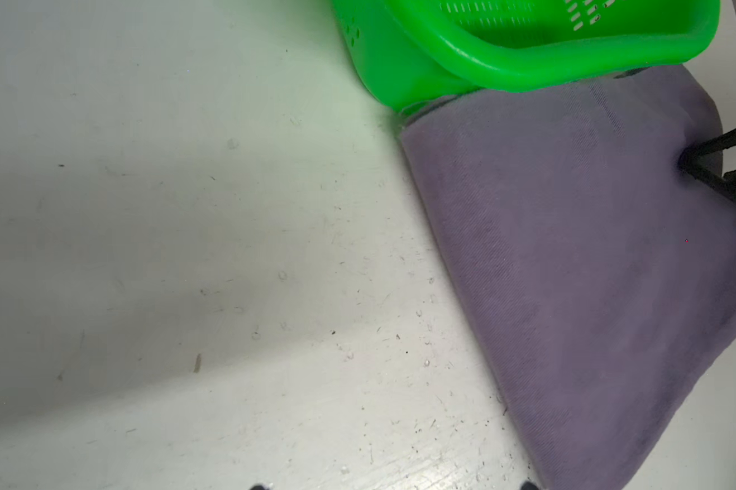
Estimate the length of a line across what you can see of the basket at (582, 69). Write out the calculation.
Real size ≈ 22.6 cm
Edge pixels: (343, 37), (712, 37)
Size in pixels = 712 - 343 = 369 px
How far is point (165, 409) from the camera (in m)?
0.170
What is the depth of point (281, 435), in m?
0.189
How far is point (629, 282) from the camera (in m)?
0.290
